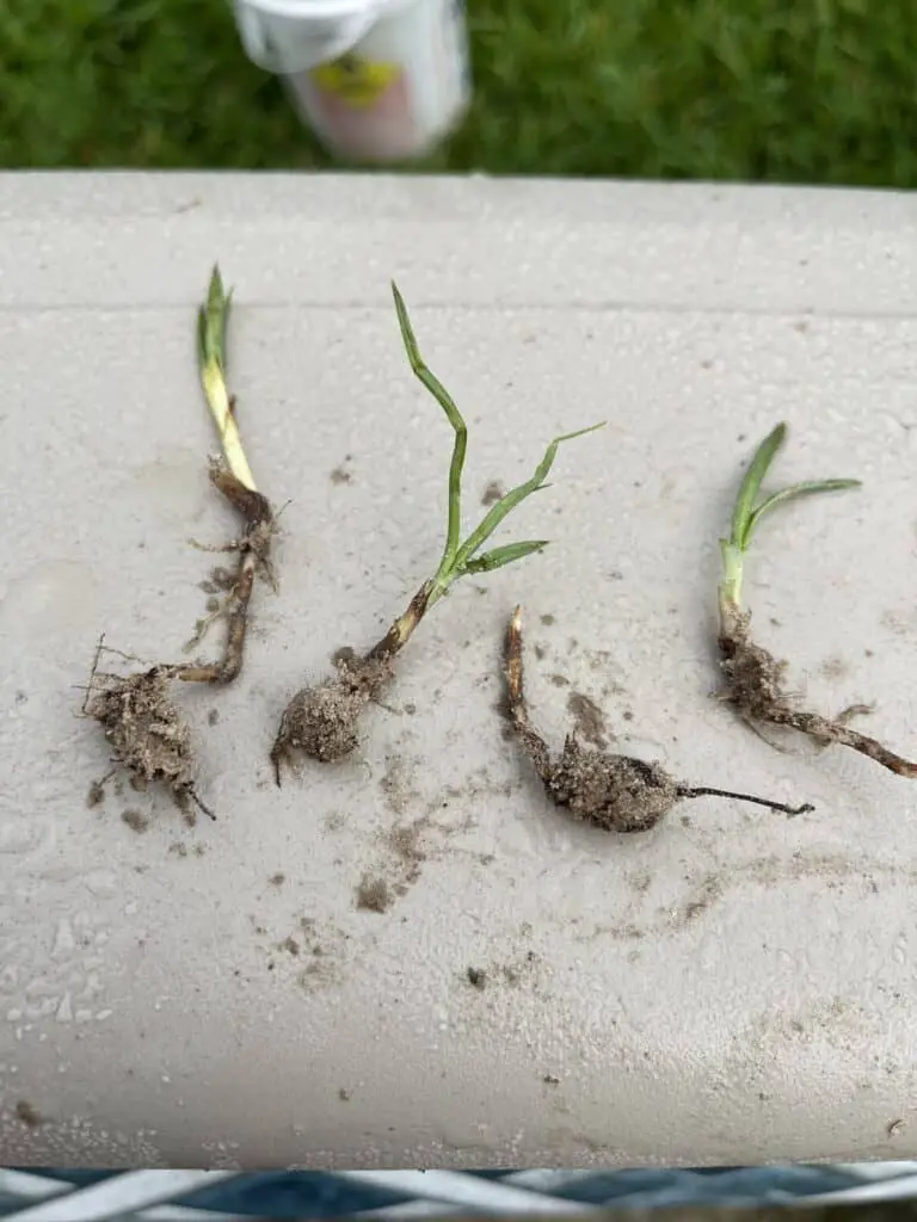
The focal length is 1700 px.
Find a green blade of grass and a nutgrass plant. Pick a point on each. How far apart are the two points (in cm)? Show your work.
Green blade of grass: pixel (453, 419), depth ≈ 31.8 cm
Nutgrass plant: pixel (461, 557), depth ≈ 33.1 cm
Difference across the image ≈ 2.5 cm
Depth difference = 33.1 − 31.8 = 1.3 cm
Straight-line distance = √(difference across the image² + depth difference²) = √(2.5² + 1.3²) = 2.8 cm
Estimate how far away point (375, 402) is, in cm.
36.2
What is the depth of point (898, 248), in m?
0.380
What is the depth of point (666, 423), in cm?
36.3
